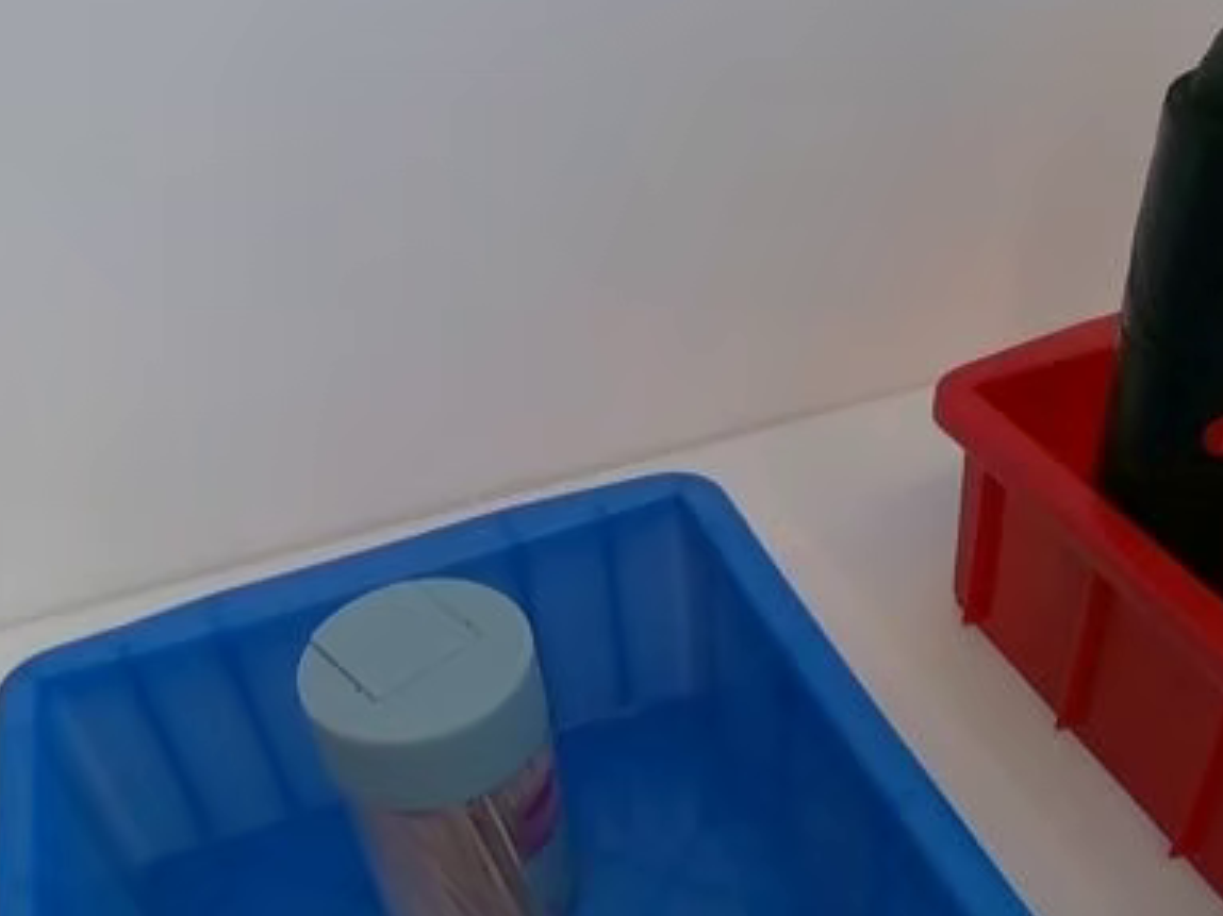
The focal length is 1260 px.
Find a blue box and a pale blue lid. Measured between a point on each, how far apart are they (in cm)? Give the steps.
Blue box: at (183, 914), depth ≈ 30.6 cm
Pale blue lid: at (419, 681), depth ≈ 24.3 cm
Offset across the image ≈ 8.7 cm
Depth offset = 30.6 − 24.3 = 6.3 cm
Distance = √(offset across the image² + depth offset²) = √(8.7² + 6.3²) = 10.7 cm
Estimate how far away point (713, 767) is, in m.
0.32
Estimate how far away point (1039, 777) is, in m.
0.32
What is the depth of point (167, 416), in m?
0.38
